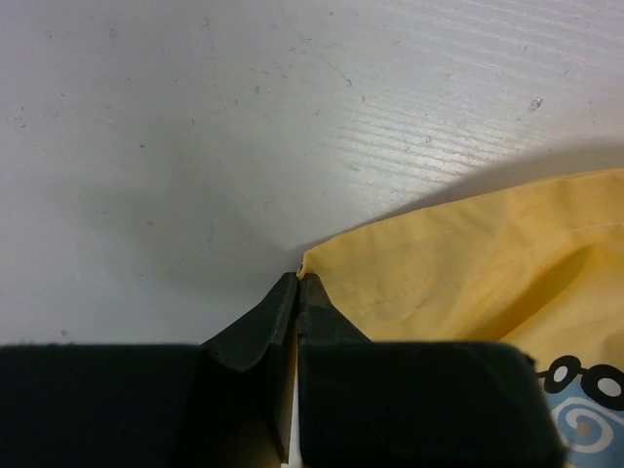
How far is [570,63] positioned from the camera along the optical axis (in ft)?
0.406

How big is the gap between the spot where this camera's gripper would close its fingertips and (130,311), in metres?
0.068

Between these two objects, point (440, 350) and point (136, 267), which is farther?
point (136, 267)

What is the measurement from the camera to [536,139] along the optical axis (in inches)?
5.15

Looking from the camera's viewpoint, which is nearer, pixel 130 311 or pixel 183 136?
pixel 183 136

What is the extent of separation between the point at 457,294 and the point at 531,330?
1.25 inches

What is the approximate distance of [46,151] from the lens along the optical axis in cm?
13.1

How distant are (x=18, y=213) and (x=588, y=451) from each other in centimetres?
24.5

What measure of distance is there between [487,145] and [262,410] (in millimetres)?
117

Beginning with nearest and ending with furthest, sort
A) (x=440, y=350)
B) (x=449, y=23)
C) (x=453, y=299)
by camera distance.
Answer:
(x=440, y=350) < (x=449, y=23) < (x=453, y=299)

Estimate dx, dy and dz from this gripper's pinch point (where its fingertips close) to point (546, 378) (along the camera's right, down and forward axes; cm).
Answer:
(9.8, 3.9, 0.1)

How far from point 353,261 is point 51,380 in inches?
4.54

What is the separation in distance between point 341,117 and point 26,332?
15.1 cm

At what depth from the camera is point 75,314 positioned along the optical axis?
0.150 m

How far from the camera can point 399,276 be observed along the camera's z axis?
0.141 metres

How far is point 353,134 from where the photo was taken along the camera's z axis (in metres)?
0.130

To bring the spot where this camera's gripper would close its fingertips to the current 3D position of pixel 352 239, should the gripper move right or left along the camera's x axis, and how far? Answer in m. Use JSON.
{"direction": "right", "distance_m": 0.020}

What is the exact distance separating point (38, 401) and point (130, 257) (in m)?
0.122

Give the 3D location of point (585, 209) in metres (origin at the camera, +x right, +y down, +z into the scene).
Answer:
(0.094, -0.010, 0.130)

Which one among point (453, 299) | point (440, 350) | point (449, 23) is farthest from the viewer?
point (453, 299)

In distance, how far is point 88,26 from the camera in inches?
4.71

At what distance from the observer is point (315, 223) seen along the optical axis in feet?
0.458

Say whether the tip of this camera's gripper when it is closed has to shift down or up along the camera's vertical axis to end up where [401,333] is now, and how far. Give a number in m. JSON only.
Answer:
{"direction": "down", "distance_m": 0.020}

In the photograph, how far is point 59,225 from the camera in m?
0.139

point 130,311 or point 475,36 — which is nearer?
point 475,36

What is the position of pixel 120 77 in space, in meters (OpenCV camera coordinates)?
(-0.064, -0.053, 0.124)

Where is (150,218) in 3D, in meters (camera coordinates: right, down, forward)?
(-0.060, -0.007, 0.139)
